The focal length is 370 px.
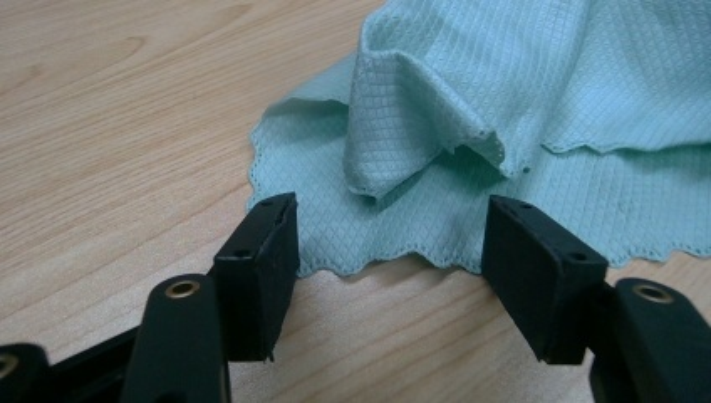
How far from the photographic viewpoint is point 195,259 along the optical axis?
10.8 centimetres

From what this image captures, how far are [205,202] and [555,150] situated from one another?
12.1 cm

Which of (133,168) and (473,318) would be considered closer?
(473,318)

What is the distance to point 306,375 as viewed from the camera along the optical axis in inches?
3.64

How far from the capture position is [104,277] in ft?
0.346

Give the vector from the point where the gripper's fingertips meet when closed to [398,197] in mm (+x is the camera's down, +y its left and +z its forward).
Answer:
(-9, -4, 5)

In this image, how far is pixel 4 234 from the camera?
4.43 inches

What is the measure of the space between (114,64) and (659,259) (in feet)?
0.697

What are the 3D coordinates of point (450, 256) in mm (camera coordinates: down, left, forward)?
(16, -28, 109)

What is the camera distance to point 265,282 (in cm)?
7.1

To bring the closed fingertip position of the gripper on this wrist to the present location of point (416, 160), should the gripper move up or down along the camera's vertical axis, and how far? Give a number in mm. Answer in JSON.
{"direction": "up", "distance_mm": 20}

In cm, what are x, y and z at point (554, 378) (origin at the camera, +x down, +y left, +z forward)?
(4.5, -5.1, 9.2)

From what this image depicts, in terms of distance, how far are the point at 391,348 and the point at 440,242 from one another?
0.035 m

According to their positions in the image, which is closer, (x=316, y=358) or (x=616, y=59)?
(x=316, y=358)

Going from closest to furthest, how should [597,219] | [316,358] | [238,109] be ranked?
[316,358]
[597,219]
[238,109]

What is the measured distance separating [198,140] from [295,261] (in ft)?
0.203

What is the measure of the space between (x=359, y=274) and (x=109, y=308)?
7.1 cm

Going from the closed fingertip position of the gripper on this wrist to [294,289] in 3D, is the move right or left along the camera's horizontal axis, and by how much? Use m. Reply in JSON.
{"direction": "left", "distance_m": 0.027}

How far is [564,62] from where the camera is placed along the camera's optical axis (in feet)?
0.414

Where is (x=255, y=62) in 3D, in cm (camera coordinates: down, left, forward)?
(-5.9, 4.2, 15.4)

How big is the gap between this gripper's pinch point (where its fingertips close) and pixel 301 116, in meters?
0.049

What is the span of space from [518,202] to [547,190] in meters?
0.042

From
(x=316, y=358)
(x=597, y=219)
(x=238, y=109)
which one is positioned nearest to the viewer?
(x=316, y=358)

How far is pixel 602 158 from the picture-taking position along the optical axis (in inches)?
5.03

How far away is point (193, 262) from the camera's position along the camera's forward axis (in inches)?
4.25

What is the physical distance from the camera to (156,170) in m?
0.125
